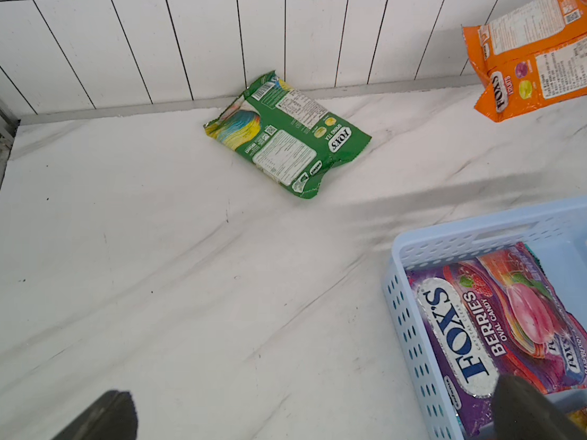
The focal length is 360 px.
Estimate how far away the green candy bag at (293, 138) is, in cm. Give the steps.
Real span ≈ 15.8 cm
Edges: (236, 98), (334, 167)
Span in the image = sqrt((334 - 236)^2 + (167 - 98)^2) = 120 px
Depth = focal length * real span / span in the image = 360 * 15.8 / 120 = 47.4 cm
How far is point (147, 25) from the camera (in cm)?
42.0
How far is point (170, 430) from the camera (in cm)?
31.2
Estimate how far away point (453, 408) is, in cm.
26.5
